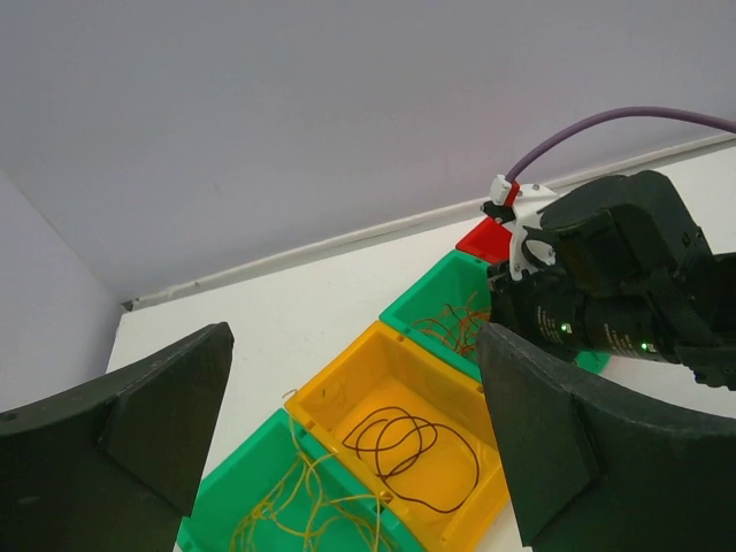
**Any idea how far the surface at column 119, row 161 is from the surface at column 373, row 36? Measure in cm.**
32.6cm

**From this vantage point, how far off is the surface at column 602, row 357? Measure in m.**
0.407m

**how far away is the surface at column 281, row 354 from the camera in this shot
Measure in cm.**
52.4cm

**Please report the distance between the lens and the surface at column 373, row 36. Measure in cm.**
48.8cm

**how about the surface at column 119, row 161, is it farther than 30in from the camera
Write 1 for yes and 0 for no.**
0

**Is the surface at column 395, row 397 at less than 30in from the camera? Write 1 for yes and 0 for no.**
1

